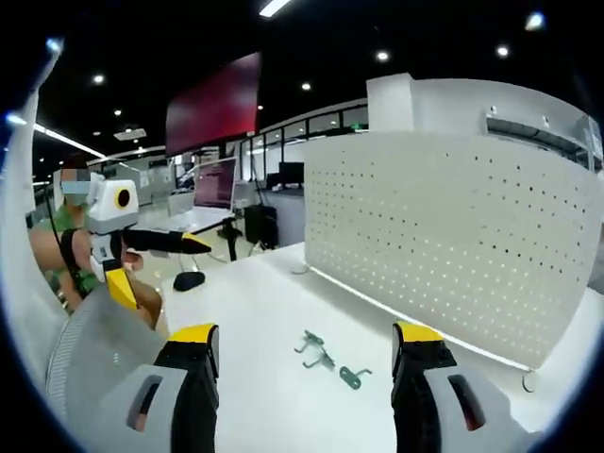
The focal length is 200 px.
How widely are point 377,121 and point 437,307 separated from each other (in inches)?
109.33

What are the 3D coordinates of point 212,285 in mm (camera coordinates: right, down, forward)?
(-253, 142, 493)

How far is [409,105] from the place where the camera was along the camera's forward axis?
6.308 ft

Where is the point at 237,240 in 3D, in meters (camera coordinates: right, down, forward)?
(-1.126, 0.108, 3.177)

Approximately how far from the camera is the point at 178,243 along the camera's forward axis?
0.787 ft

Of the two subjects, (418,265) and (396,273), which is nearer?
(418,265)

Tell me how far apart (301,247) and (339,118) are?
3839 millimetres

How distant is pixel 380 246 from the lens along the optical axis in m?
0.391

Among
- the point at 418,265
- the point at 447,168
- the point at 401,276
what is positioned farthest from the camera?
the point at 401,276

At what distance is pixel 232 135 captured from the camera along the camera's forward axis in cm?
61.6

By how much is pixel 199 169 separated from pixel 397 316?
1053mm

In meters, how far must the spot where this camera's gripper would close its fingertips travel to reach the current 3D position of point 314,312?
0.302

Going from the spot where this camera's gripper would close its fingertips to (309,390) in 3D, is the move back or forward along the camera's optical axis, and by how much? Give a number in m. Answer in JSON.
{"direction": "forward", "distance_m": 0.097}

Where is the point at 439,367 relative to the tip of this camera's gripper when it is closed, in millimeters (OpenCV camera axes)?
(39, -5, -78)

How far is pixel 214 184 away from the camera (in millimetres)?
823

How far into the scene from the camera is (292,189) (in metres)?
2.987

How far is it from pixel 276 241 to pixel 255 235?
335 millimetres

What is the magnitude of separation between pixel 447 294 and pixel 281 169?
290.2 cm

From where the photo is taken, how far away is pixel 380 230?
384mm

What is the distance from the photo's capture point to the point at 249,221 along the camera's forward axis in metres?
2.847

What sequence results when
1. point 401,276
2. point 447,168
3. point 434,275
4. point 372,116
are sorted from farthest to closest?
point 372,116 > point 401,276 > point 434,275 > point 447,168

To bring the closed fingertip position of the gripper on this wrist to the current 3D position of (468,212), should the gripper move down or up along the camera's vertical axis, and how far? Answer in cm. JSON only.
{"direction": "up", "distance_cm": 8.8}

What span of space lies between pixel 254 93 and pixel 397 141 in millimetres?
514

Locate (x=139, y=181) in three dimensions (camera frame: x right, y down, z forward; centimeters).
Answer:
(-455.2, -142.7, 391.8)

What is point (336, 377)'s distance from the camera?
248mm

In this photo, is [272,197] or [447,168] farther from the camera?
[272,197]
